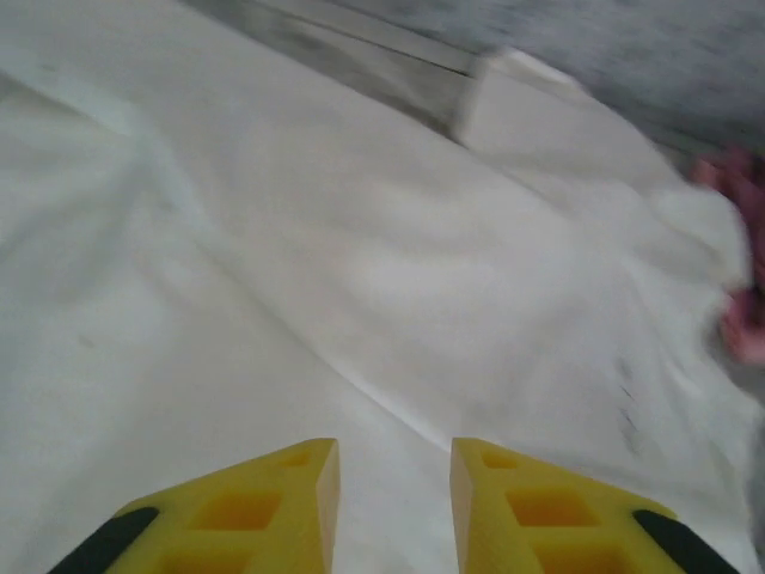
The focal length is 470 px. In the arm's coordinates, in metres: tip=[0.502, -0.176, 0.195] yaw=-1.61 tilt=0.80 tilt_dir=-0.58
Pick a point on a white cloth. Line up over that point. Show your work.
White cloth: pixel (248, 269)
Where the gripper would land: (236, 417)
Offset right in the picture ≈ 0.001 m
Offset up in the picture ≈ 0.081 m
Picture right, in the arm's axes = (cos(yaw), sin(yaw)) = (cos(-1.61), sin(-1.61)) = (-0.039, -0.999)
Picture up, in the arm's axes = (-sin(yaw), cos(yaw)) = (0.999, -0.039)
Move = offset right × picture right + offset up × picture up = 0.001 × (-0.039, -0.999) + 0.081 × (0.999, -0.039) = (0.081, -0.004) m
Target = tip + move = (0.502, -0.176) + (0.081, -0.004) = (0.583, -0.180) m
Length of the move = √(0.081² + (-0.004)²) = 0.081 m
Lined up before the move (within 0.02 m)? 0.081 ≥ 0.02, so no
